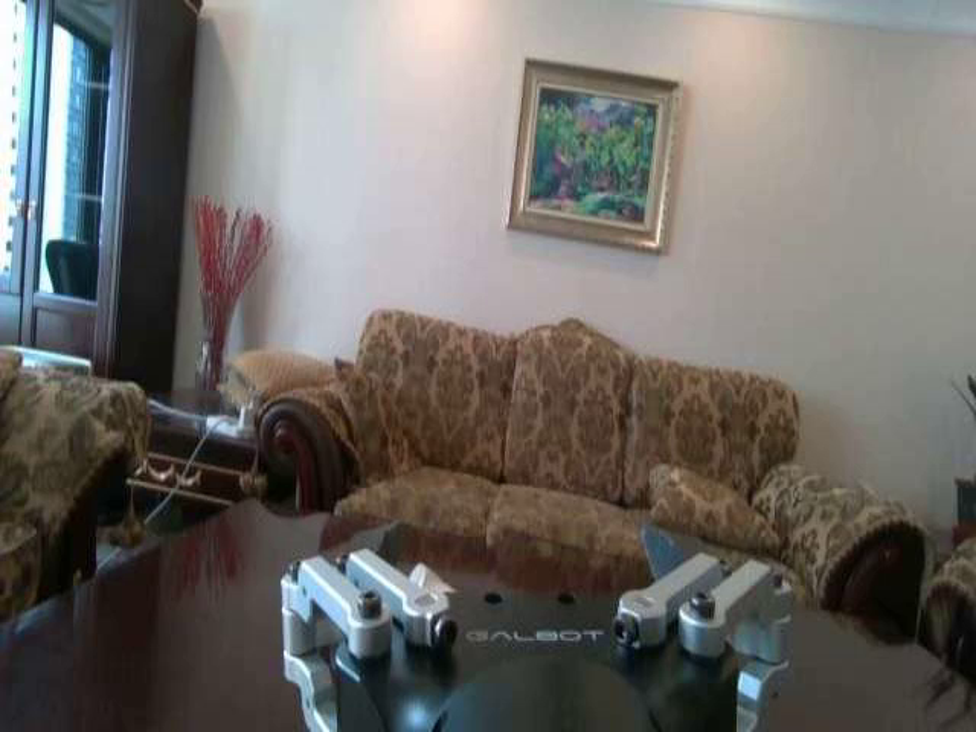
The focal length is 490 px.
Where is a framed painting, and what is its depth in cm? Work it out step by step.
Location: (595, 148)
Edge pixels: (518, 147), (671, 164)
Size in pixels = √((671 − 518)² + (164 − 147)²) = 154 px
Real size ≈ 76.4 cm
Distance = focal length × real size / size in pixels = 490 × 76.4 / 154 = 243.1 cm
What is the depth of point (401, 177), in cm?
258.1
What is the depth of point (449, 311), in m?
2.578
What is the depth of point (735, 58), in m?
2.418
